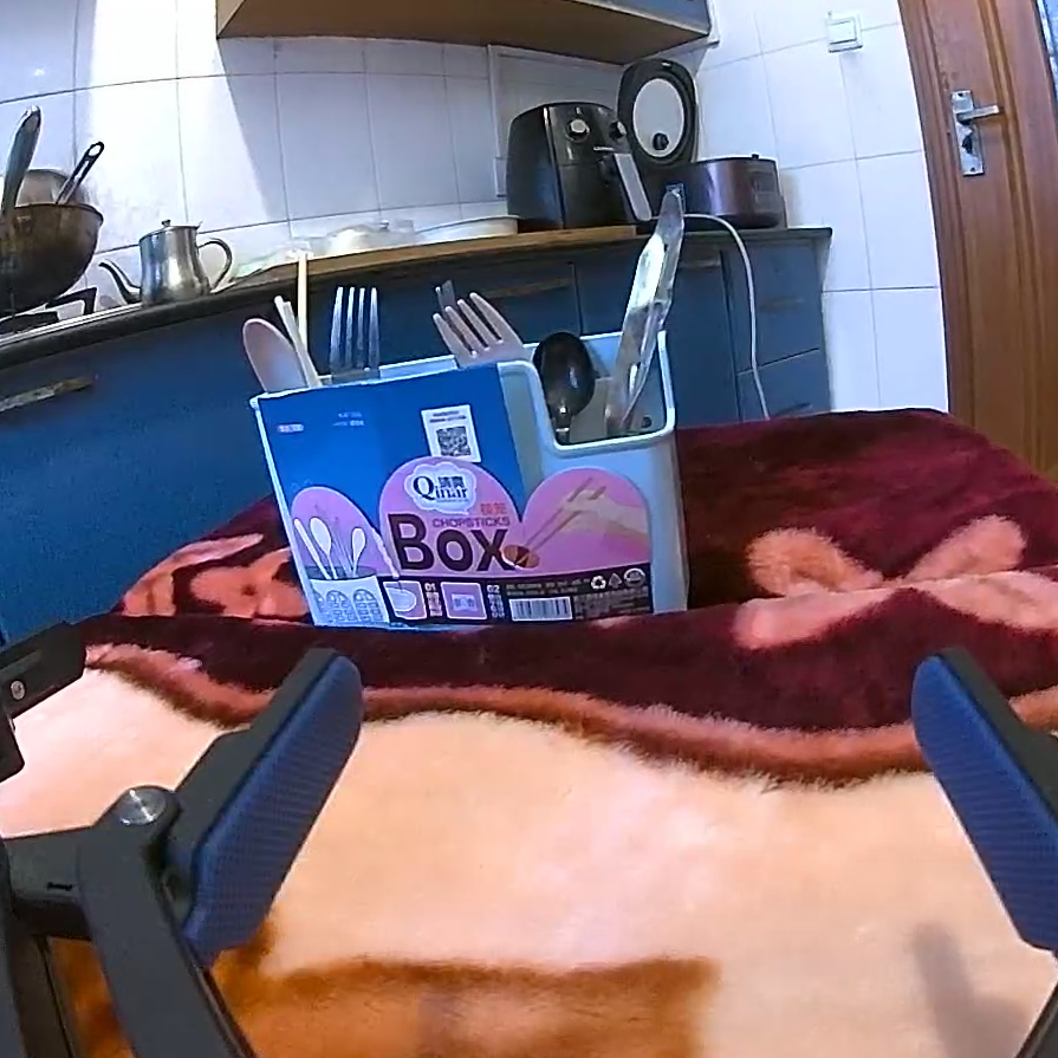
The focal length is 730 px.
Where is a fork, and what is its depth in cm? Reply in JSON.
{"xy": [476, 335], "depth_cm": 27.1}
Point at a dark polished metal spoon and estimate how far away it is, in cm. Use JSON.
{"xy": [569, 377], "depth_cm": 32.5}
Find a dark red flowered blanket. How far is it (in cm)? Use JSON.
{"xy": [628, 895], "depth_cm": 15.0}
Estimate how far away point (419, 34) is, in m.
1.29
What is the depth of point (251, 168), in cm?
110.5
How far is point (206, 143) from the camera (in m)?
1.03
